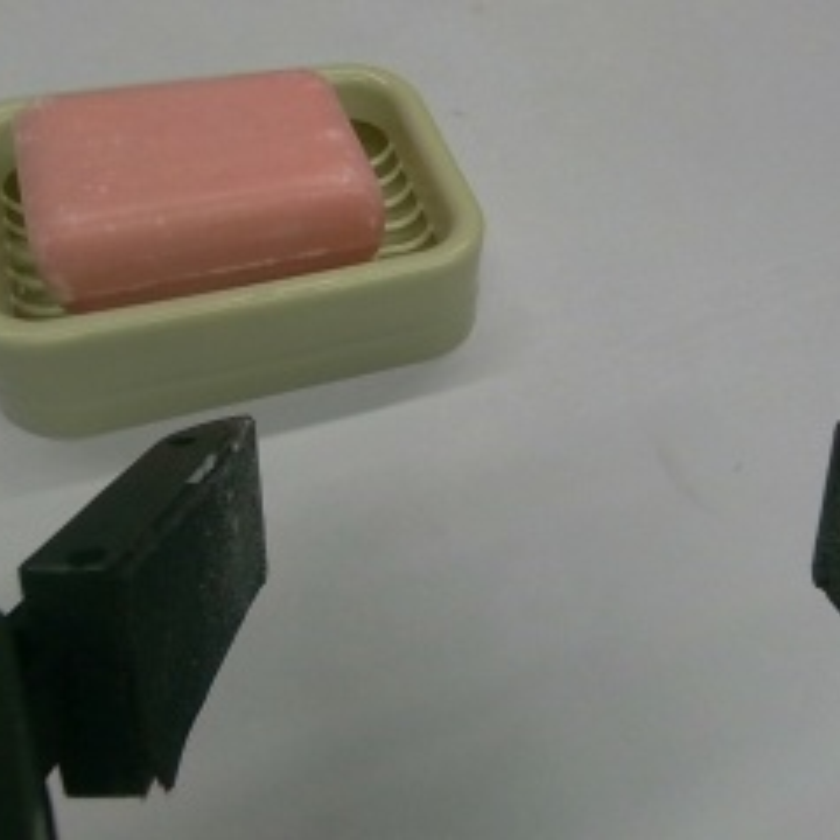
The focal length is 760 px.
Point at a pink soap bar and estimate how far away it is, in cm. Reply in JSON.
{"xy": [201, 183], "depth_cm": 16.7}
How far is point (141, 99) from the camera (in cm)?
17.7
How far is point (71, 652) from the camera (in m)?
0.065
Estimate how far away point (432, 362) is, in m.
0.203
